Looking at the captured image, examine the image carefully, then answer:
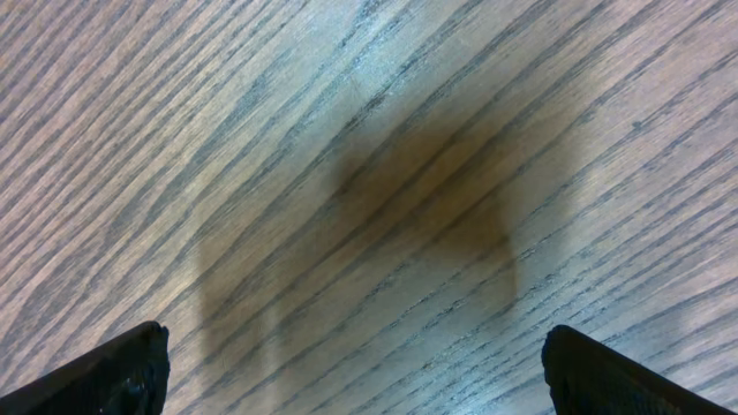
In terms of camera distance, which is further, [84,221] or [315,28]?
[84,221]

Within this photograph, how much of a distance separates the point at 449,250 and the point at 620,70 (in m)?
0.065

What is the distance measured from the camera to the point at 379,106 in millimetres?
105

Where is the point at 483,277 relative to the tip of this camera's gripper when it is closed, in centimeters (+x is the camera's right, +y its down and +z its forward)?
(3.5, -1.4, 1.6)

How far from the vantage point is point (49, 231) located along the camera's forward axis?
4.92 inches

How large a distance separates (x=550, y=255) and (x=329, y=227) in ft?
0.213

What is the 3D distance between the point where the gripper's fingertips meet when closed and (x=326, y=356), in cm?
3.3

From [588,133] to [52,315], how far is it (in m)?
0.183

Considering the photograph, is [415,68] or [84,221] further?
[84,221]

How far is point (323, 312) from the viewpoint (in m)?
0.119

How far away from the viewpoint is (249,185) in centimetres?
11.4

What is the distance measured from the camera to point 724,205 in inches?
3.91

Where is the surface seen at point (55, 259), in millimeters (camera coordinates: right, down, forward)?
(-106, 18, 127)

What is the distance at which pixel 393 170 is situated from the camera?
10.8cm

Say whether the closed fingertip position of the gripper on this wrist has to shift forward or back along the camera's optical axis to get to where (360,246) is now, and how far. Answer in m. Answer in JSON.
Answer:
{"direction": "forward", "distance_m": 0.018}

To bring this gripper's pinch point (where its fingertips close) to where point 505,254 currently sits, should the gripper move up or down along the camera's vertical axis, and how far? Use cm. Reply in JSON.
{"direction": "up", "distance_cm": 2.1}

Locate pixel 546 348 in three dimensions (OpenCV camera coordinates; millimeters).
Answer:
(47, 37, 97)

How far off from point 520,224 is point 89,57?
0.138 meters

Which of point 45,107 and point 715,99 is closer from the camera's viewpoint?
point 715,99

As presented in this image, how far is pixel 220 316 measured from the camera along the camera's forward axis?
0.124 meters

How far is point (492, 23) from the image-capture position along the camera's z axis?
0.098 m

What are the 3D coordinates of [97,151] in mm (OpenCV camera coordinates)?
(-85, -17, 118)

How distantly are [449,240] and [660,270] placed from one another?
0.195ft

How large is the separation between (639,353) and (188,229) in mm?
143

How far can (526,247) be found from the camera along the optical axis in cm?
10.8
